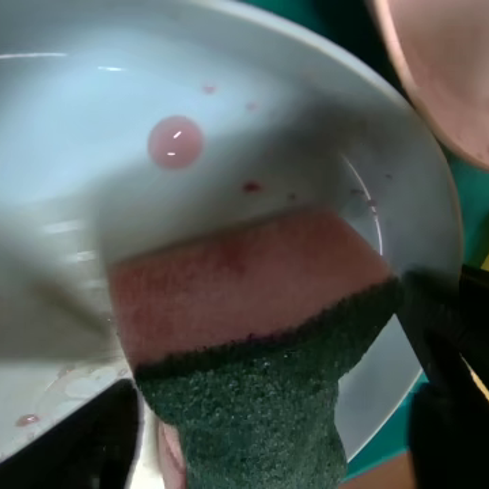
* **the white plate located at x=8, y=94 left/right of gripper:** Left
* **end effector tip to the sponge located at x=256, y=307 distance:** 2.7 centimetres
